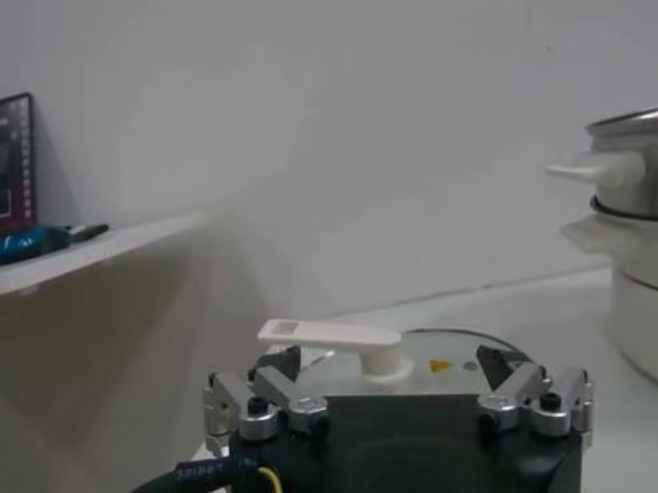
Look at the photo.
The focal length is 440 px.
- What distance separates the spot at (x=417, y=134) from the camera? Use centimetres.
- Looks like 63.7 cm.
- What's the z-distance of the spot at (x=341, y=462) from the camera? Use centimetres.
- Depth: 13.4 cm.
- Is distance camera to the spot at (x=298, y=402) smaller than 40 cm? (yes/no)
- yes
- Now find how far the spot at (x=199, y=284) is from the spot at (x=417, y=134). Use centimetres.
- Around 43.4 cm, point to point.
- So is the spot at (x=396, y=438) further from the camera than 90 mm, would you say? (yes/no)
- yes
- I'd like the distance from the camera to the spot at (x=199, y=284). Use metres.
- Around 0.762 m.
